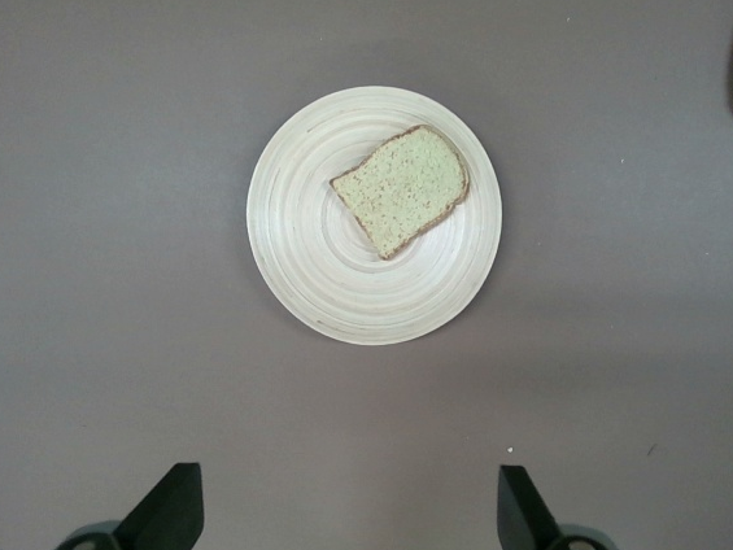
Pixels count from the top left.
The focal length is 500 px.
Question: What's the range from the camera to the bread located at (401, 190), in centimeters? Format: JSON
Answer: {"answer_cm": 59.1}

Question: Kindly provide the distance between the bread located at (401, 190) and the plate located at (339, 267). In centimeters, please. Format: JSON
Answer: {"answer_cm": 12.2}

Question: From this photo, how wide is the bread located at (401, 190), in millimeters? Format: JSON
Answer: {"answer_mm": 144}

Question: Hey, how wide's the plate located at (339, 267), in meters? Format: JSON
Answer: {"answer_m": 0.298}

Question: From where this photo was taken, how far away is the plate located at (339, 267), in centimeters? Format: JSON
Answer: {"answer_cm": 62.8}

